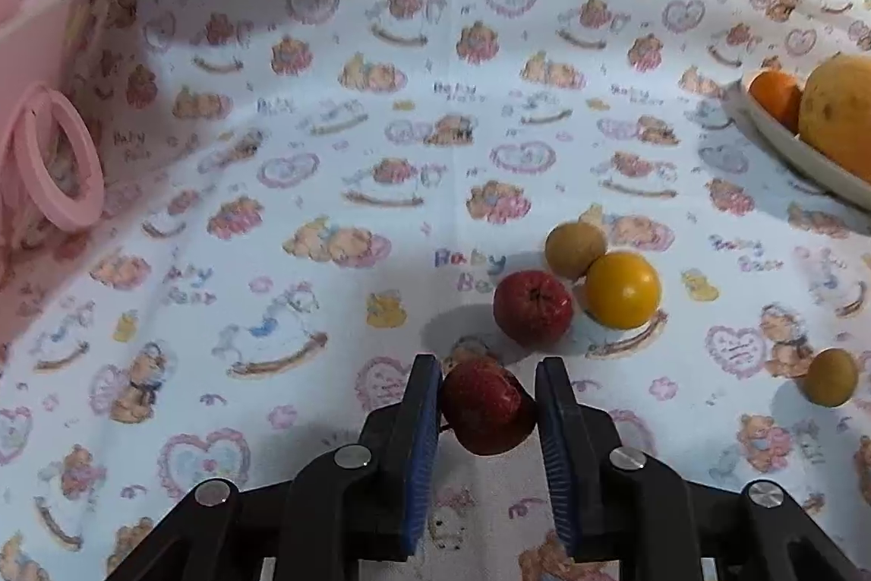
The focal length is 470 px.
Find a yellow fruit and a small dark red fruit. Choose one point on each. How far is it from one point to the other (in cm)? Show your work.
Yellow fruit: pixel (623, 289), depth: about 15.6 cm
Small dark red fruit: pixel (487, 411), depth: about 10.5 cm
Gap across the image: about 5.3 cm
Depth gap = 15.6 - 10.5 = 5.1 cm
Distance = sqrt(gap across the image^2 + depth gap^2) = sqrt(5.3^2 + 5.1^2) = 7.4 cm
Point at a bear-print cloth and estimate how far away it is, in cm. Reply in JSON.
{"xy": [332, 166], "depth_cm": 24.4}
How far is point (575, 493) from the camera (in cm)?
6.9
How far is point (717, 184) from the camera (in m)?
0.244
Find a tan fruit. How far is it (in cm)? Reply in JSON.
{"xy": [573, 248], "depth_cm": 17.6}
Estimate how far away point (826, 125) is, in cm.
21.4
